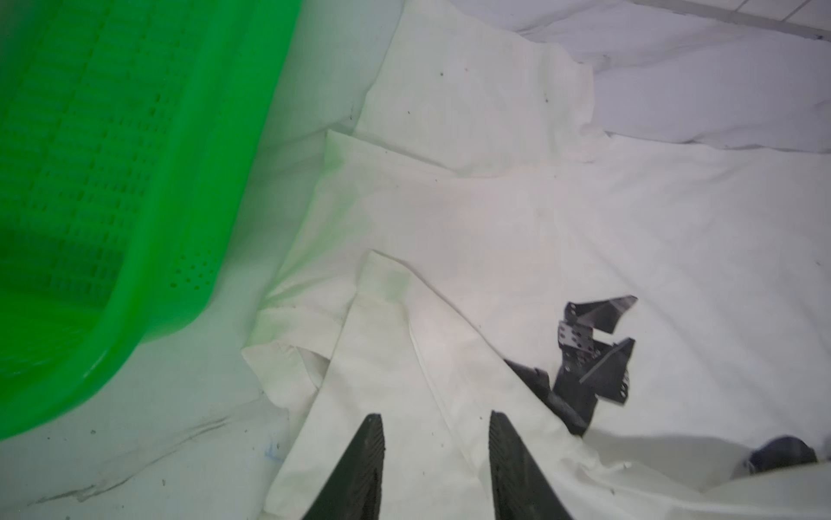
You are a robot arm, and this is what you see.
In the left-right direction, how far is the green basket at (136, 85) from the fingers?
left by 224 mm
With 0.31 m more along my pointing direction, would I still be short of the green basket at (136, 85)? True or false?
false
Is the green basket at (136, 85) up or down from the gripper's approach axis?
up
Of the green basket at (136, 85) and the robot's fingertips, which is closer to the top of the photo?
the green basket at (136, 85)
